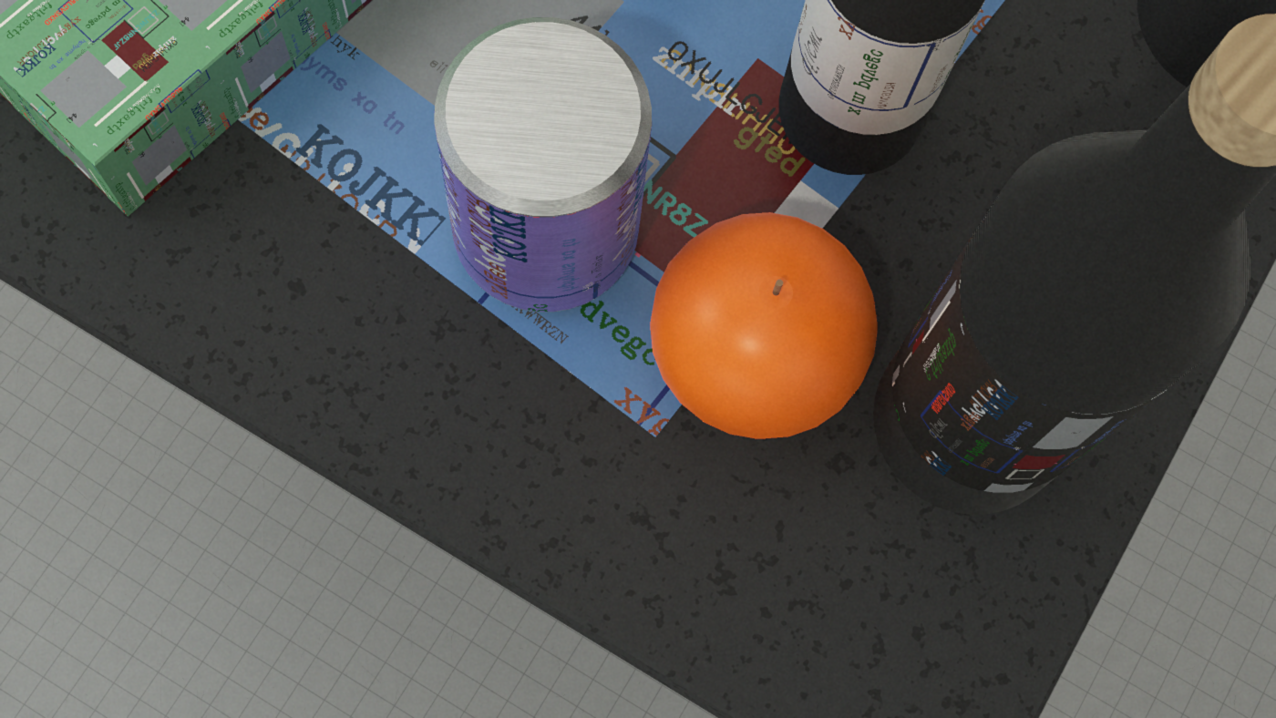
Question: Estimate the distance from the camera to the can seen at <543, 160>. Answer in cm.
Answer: 57.2 cm

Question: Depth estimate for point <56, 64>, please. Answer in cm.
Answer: 63.7 cm

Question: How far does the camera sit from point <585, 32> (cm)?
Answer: 58.6 cm

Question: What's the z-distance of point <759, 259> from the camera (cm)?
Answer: 60.2 cm

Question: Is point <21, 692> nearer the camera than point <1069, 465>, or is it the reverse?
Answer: Point <1069, 465>

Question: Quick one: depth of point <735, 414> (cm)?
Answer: 60.9 cm

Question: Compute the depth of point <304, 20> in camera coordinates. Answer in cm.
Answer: 67.3 cm

